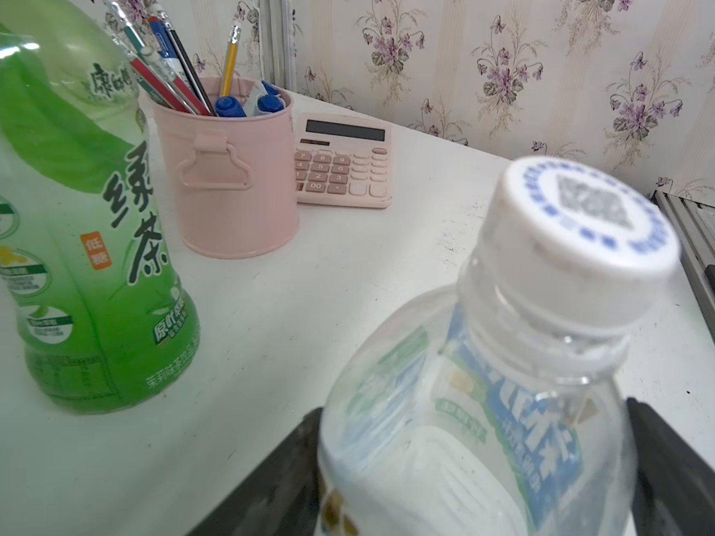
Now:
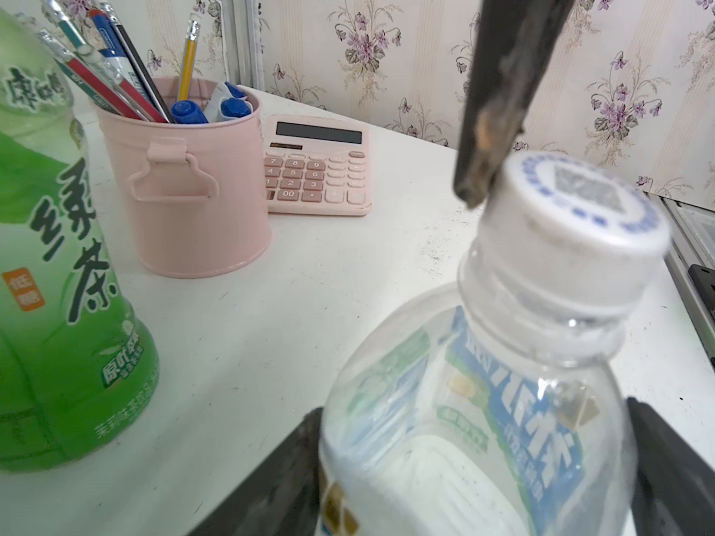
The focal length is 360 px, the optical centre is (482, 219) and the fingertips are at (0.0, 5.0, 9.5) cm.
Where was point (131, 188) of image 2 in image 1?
[179, 174]
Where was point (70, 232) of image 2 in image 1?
[133, 204]
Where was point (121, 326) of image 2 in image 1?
[170, 291]
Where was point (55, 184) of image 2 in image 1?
[123, 161]
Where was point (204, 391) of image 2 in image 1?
[238, 357]
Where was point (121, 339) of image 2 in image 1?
[169, 303]
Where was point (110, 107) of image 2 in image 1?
[164, 101]
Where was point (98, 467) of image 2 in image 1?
[148, 414]
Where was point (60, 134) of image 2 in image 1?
[128, 120]
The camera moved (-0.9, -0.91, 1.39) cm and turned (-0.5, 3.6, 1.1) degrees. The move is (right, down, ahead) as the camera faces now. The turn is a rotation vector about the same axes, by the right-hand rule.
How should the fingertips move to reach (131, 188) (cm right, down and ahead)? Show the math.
Match in image 1: (179, 174)
Lens distortion: small, but non-square pixels can throw off triangulation
Estimated depth ≈ 22.4 cm
Right of the camera = (x - centre x) * depth / focal length = (131 - 482) * 22.4 / 360 = -21.8 cm
Down from the camera = (y - centre y) * depth / focal length = (188 - 219) * 22.4 / 360 = -1.9 cm
Offset = (right, down, depth) - fingertips = (-21.8, -1.9, 22.4) - (0.0, 5.0, 9.5) = (-21.8, -6.9, 12.9) cm
Between the fingers? no
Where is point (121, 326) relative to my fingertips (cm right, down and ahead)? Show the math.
Match in image 1: (170, 291)
Lens distortion: small, but non-square pixels can throw off triangulation
Estimated depth ≈ 17.1 cm
Right of the camera ≈ -17.2 cm
Down from the camera ≈ 4.8 cm
Offset = (right, down, depth) - fingertips = (-17.2, 4.8, 17.1) - (0.0, 5.0, 9.5) = (-17.2, -0.2, 7.6) cm
Between the fingers? no
